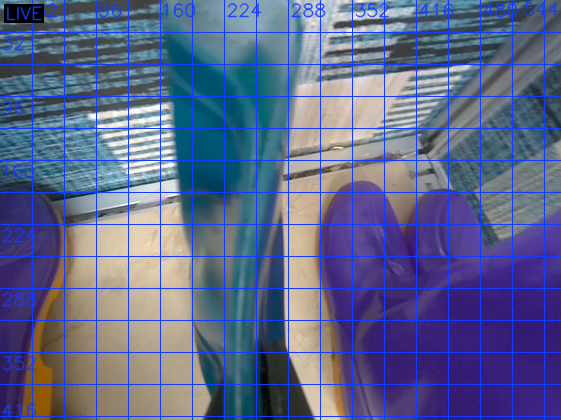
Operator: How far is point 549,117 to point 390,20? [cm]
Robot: About 20.2 centimeters
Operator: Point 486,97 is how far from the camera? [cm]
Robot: About 34.6 centimeters
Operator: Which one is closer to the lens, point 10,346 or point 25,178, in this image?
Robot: Point 10,346
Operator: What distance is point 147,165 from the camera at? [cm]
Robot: About 33.2 centimeters
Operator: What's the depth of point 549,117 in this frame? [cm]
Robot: About 31.6 centimeters
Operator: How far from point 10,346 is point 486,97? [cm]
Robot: About 50.6 centimeters
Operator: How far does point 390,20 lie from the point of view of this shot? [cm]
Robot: About 24.9 centimeters
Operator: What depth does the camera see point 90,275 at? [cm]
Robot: About 29.7 centimeters
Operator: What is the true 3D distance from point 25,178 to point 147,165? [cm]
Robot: About 12.4 centimeters
